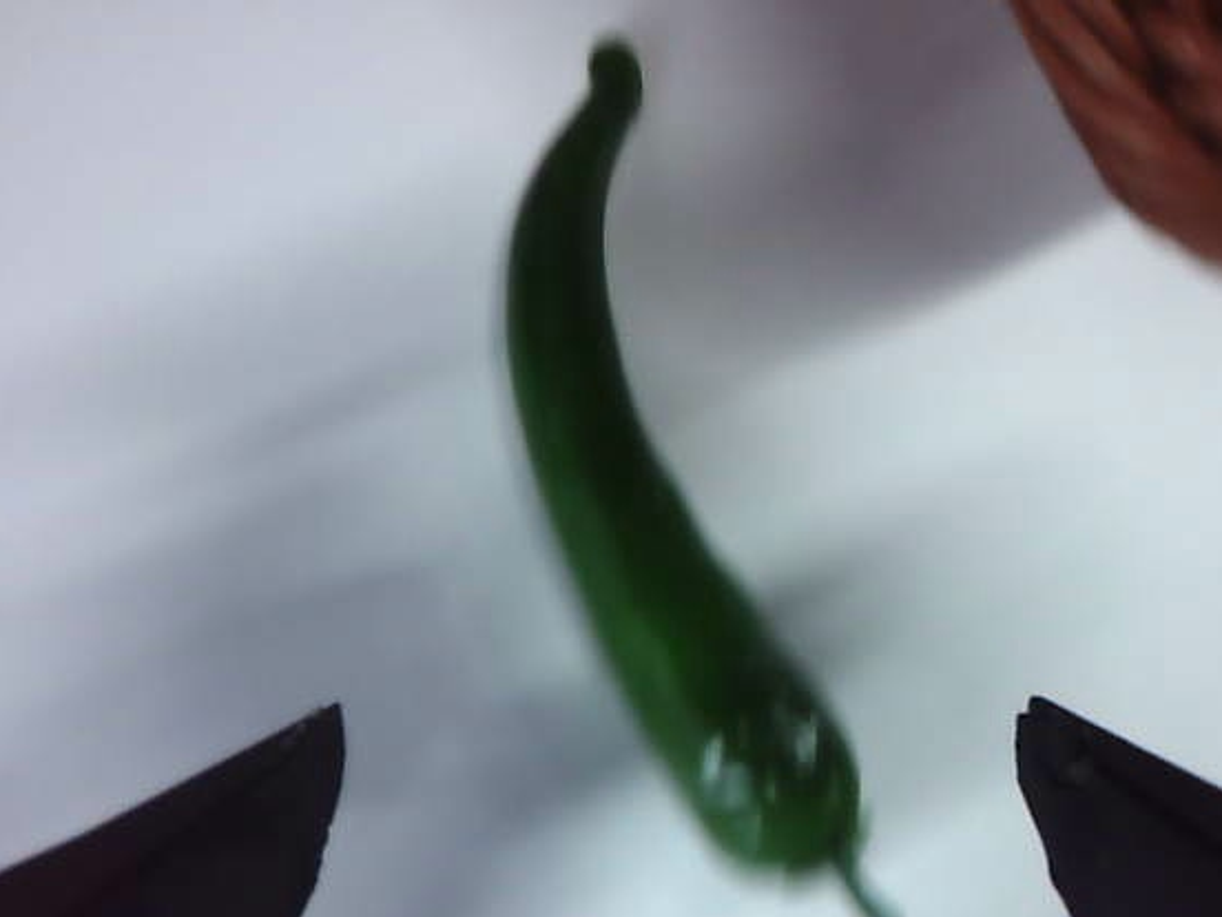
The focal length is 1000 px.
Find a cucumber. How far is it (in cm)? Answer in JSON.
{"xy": [636, 521], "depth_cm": 17.1}
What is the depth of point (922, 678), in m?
0.219
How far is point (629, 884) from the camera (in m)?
0.208
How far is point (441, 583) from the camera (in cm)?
20.7
